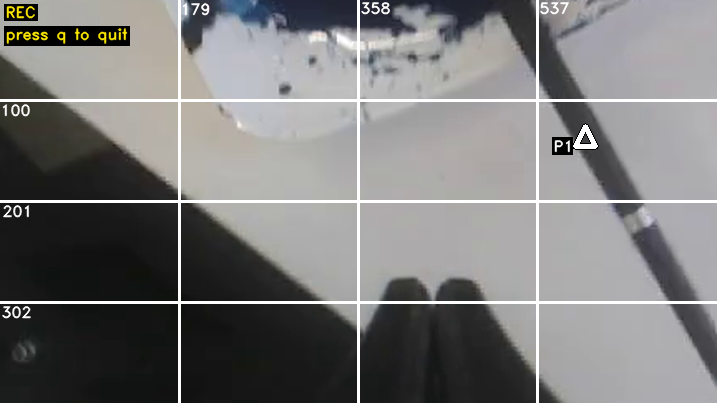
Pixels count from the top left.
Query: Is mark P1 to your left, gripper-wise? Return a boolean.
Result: False
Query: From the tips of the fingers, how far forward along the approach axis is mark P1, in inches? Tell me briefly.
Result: 6.5 inches ahead.
